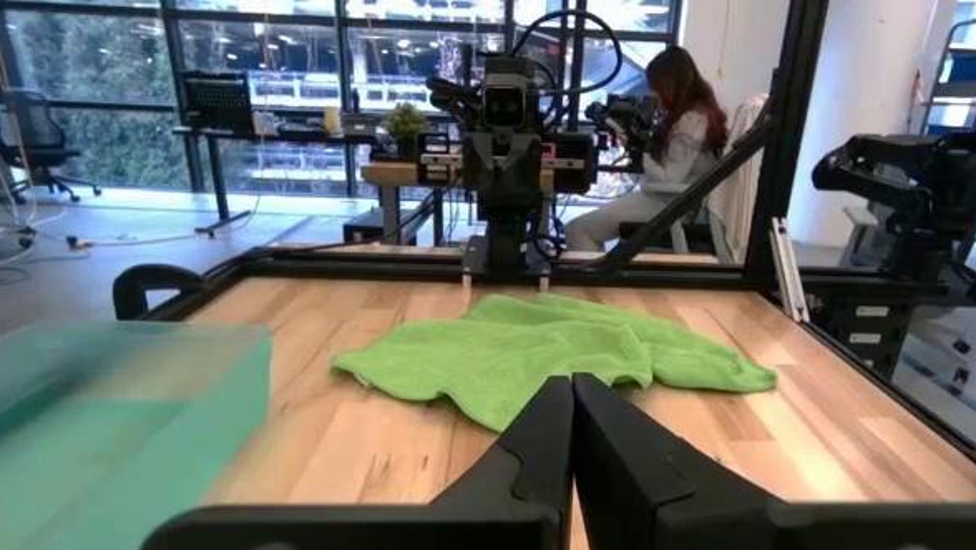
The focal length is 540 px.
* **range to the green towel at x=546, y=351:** 525 mm
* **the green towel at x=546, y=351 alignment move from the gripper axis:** right 17 mm, then down 166 mm
